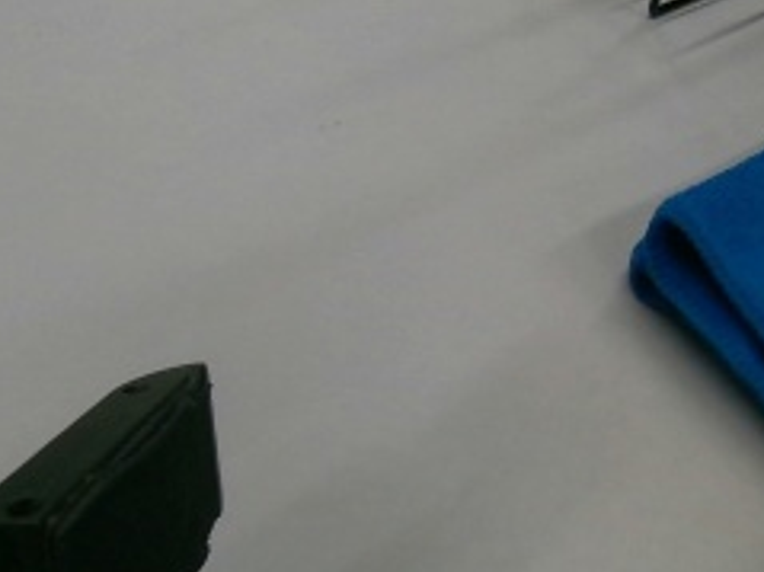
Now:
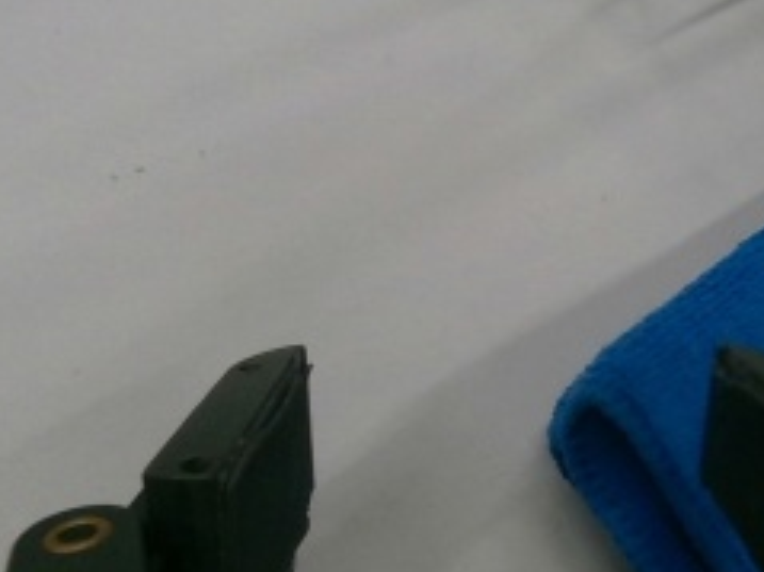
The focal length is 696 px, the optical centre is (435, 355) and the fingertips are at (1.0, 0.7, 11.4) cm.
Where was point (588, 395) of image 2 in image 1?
[664, 215]
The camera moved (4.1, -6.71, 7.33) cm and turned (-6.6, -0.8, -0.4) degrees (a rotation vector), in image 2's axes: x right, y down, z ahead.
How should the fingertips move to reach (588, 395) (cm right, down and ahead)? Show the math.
Match in image 1: (664, 215)
Lens distortion: small
With the camera's turn undone = (664, 215) rotated by (6.6, 0.8, 0.4) degrees = (683, 130)
Parallax in y = 130 − 395 = -265 px
Pixels from centre = 130 − 355 = -225 px
Depth = (focal length × move down − pixels from centre × move ahead) / parallax = (696 × (-6.71) − (-225) × 7.33) / (-265) = (-4670.16 − (-1649.25)) / (-265) = -3020.91 / (-265) = 11.4 cm
Right of the camera = (x − centre x) × depth / focal length = (588 − 435) × 11.4 / 696 = 2.5 cm
Down from the camera = (y − centre y) × depth / focal length = (395 − 355) × 11.4 / 696 = 0.7 cm
Offset = (right, down, depth) − fingertips = (2.5, 0.7, 11.4) − (1.0, 0.7, 11.4) = (1.5, 0.0, 0.0) cm
Between the fingers? yes
